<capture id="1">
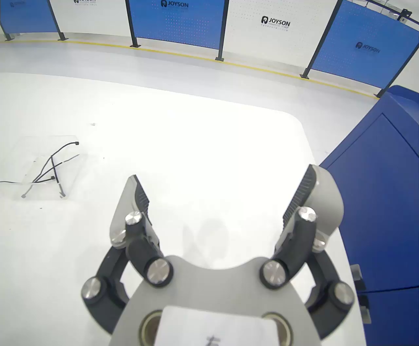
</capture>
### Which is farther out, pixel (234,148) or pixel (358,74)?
Pixel (358,74) is further.

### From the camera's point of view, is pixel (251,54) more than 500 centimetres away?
no

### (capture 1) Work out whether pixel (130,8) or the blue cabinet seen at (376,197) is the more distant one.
Looks like pixel (130,8).

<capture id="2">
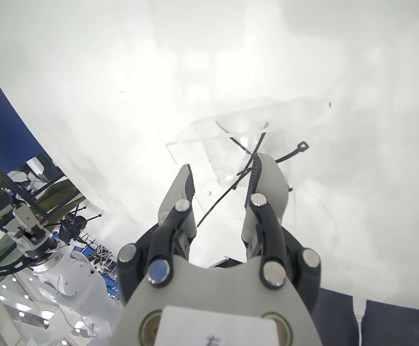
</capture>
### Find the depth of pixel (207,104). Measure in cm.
The depth is 12.9 centimetres.

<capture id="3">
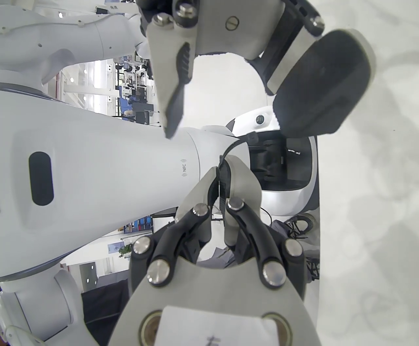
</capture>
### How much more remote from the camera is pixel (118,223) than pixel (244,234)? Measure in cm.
20.1 centimetres more distance.

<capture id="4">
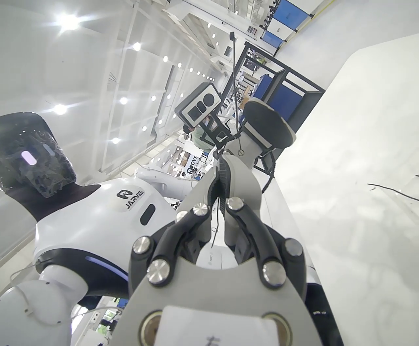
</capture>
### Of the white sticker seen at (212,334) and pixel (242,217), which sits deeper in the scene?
I think pixel (242,217).

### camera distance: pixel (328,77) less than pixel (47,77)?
yes

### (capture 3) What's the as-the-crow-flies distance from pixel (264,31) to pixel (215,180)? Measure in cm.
They're about 10.0 centimetres apart.

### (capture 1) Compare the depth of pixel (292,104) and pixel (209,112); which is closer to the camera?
Pixel (209,112) sits closer.

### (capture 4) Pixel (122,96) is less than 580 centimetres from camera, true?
yes

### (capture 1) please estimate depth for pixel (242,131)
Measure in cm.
It's roughly 34.5 centimetres from the lens.

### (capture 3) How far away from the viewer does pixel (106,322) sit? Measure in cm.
Somewhere near 39.3 centimetres.

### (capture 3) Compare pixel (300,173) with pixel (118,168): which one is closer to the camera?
Pretty sure it's pixel (118,168).

